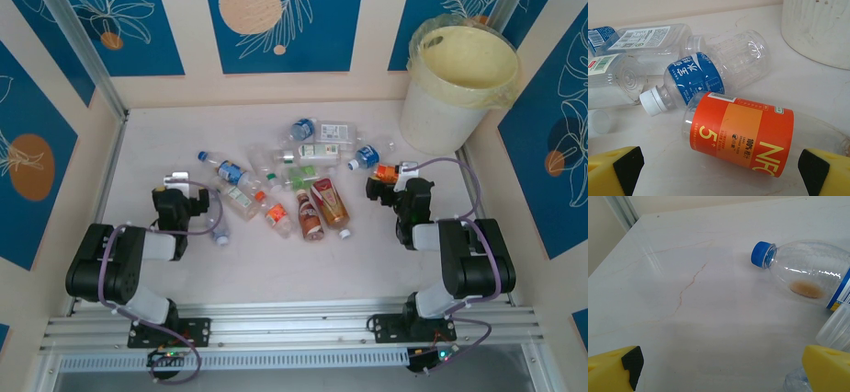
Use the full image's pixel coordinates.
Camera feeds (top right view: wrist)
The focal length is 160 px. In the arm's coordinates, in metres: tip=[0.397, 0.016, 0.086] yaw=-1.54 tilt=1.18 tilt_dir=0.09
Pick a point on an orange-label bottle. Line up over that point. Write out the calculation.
Orange-label bottle: at (741, 136)
Where the gripper would land: (730, 184)
Gap right in the picture ~ 0.014 m
Gap up in the picture ~ 0.021 m
Picture right, in the arm's axes = (cos(yaw), sin(yaw)) = (cos(-1.54), sin(-1.54)) = (0.031, -1.000)
Picture up, in the arm's axes = (-sin(yaw), cos(yaw)) = (1.000, 0.031)
Move = gap right * picture right + gap up * picture up = 0.014 * (0.031, -1.000) + 0.021 * (1.000, 0.031) = (0.021, -0.013) m
Goal = tip + move = (0.397, 0.016) + (0.021, -0.013) = (0.418, 0.003) m
Distance to move = sqrt(0.021**2 + (-0.013)**2) = 0.025 m
Lined up already (within 0.02 m)? 0.025 >= 0.02, so no
